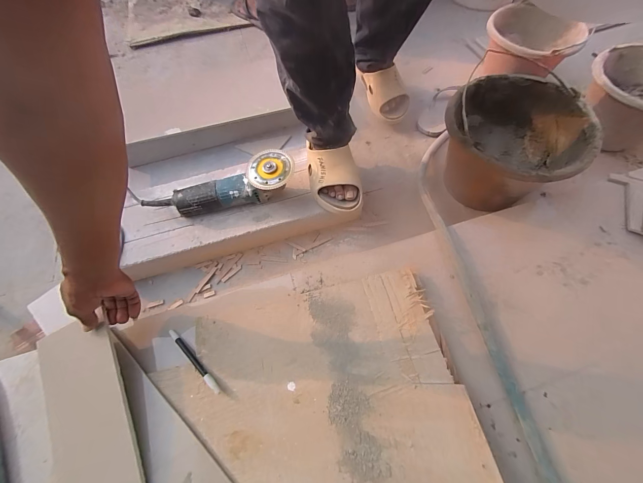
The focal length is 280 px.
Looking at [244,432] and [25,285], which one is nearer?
[244,432]

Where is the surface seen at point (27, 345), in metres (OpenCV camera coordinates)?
(-0.589, 0.208, 0.569)

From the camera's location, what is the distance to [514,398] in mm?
433

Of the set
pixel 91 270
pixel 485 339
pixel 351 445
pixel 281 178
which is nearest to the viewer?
pixel 91 270

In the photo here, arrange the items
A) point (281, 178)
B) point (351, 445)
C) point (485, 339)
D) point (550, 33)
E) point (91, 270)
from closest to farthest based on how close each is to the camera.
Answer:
point (91, 270)
point (351, 445)
point (485, 339)
point (281, 178)
point (550, 33)

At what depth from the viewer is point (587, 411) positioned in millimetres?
436

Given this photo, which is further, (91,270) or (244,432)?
(244,432)

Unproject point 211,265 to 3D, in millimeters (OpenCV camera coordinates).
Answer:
(-252, 55, 649)

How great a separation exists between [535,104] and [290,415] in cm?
79.4

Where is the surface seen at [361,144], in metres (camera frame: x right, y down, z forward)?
(0.112, -0.271, 0.797)

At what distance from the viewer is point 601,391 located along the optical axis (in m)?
0.449

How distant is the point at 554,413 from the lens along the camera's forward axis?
1.419ft

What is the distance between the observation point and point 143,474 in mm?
383

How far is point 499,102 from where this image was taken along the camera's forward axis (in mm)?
656

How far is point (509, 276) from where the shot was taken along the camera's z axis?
21.30 inches

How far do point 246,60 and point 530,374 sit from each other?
47.41 inches

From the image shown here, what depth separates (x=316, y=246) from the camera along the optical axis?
67.0cm

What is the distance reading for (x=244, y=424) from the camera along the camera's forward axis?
426 millimetres

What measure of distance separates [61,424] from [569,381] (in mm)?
786

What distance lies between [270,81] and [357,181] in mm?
701

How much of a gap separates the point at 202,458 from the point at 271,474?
0.329 ft

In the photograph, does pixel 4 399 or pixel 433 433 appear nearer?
pixel 433 433

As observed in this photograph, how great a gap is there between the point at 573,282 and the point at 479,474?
374mm
